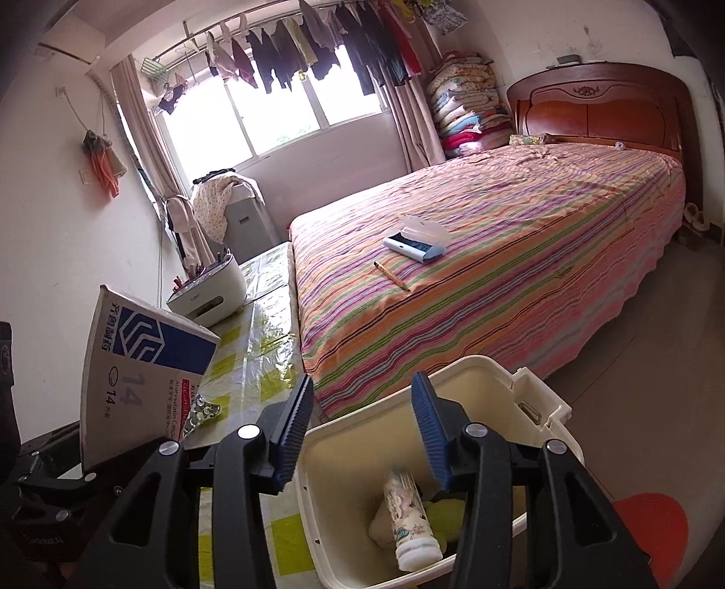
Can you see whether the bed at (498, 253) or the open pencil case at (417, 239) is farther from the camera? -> The open pencil case is the farther one.
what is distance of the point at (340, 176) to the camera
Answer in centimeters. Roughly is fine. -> The depth is 264 centimeters.
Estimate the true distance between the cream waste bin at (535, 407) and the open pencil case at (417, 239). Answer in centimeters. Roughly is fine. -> Roughly 39 centimeters.
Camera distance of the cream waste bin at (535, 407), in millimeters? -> Approximately 202 millimeters.
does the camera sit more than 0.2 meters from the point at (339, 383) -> yes
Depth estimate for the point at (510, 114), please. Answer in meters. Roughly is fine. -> It's roughly 1.82 meters from the lens.
